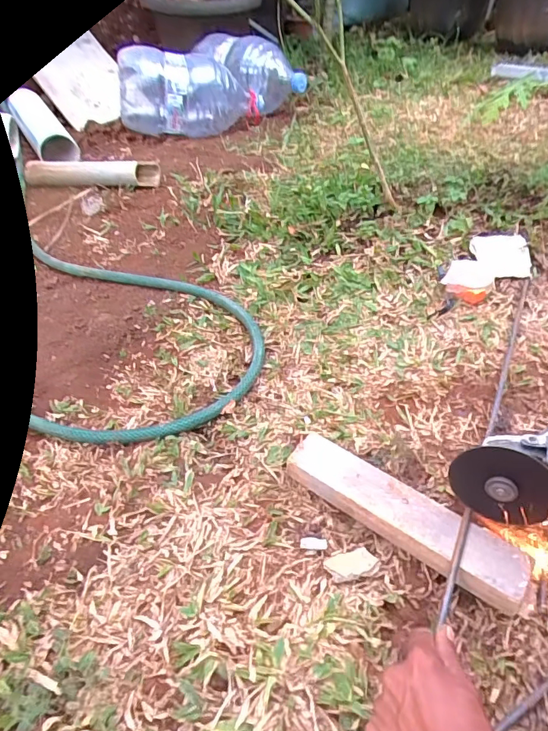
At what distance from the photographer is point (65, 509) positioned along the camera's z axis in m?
0.614

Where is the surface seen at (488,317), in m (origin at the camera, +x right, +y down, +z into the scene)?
(0.352, -0.078, 0.760)

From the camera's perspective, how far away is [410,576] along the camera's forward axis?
499 mm

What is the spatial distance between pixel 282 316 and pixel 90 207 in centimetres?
72.3

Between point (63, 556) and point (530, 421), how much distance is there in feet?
2.054

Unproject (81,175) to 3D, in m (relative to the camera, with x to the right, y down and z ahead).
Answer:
(-0.541, -0.534, 1.305)

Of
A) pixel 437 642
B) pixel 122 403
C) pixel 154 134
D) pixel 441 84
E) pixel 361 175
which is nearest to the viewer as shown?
pixel 437 642

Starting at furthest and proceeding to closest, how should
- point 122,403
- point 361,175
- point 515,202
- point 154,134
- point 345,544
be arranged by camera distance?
1. point 154,134
2. point 361,175
3. point 515,202
4. point 122,403
5. point 345,544

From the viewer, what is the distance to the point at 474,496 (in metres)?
0.486

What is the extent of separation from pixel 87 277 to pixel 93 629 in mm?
705

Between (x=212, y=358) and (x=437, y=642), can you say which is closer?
(x=437, y=642)

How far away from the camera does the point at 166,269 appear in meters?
0.979

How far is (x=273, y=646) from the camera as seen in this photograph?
44.9 cm

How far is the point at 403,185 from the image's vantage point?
3.609 feet

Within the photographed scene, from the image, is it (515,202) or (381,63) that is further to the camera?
(381,63)

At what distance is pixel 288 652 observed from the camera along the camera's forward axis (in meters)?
0.445

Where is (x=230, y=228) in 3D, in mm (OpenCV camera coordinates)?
(-99, -314, 1065)

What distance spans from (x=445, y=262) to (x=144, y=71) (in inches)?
50.17

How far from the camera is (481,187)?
3.527ft

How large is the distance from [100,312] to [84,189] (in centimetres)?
61.3

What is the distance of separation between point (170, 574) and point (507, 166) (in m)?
1.263

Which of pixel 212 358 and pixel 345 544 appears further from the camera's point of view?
pixel 212 358

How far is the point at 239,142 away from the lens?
1544mm
